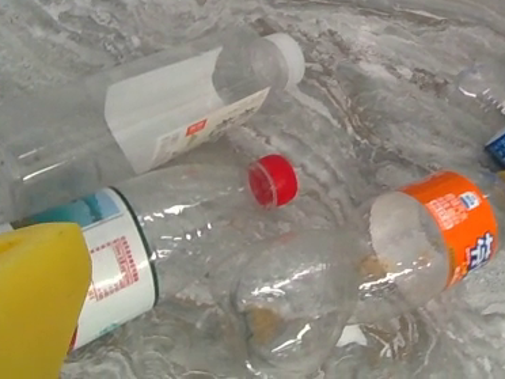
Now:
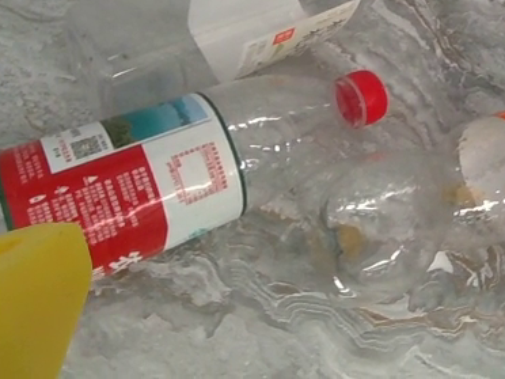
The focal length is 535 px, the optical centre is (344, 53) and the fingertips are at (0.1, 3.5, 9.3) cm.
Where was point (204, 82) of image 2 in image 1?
[119, 174]
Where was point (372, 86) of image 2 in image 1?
[282, 169]
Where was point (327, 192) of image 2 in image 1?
[239, 275]
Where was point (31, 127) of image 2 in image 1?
out of view
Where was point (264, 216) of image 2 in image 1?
[179, 304]
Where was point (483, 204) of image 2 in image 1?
[386, 276]
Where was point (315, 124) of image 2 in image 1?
[230, 208]
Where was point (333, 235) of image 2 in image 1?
[243, 319]
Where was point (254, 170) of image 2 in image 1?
[166, 260]
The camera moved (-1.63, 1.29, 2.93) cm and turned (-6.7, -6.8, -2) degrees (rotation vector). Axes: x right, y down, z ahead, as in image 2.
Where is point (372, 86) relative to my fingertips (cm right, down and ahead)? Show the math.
In image 1: (282, 169)
Lens distortion: small
With the camera's turn undone = (282, 169) rotated by (6.7, 6.8, 2) degrees = (344, 103)
Disparity in x = 344 − 372 = -28 px
Pixels from centre = 344 − 344 = 0 px
Depth = (focal length × move right − pixels from centre × move ahead) ÷ disparity = (535 × (-1.63) − 0 × 2.93) ÷ (-28) = (-872.05 − 0) ÷ (-28) = -872.05 ÷ (-28) = 31.1 cm
Right of the camera = (x − centre x) × depth ÷ focal length = (372 − 344) × 31.1 ÷ 535 = 1.6 cm
Down from the camera = (y − centre y) × depth ÷ focal length = (86 − 53) × 31.1 ÷ 535 = 1.9 cm
Offset = (right, down, depth) − fingertips = (1.6, 1.9, 31.1) − (0.1, 3.5, 9.3) = (1.5, -1.6, 21.8) cm
Between the fingers? no
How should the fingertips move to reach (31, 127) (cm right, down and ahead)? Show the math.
In image 1: out of view, so can't triangulate
Depth by eye ≈ 26.8 cm
Right of the camera ≈ -15.9 cm
Down from the camera ≈ 3.7 cm
Offset = (right, down, depth) − fingertips = (-15.9, 3.7, 26.8) − (0.1, 3.5, 9.3) = (-16.0, 0.2, 17.5) cm
Between the fingers? no
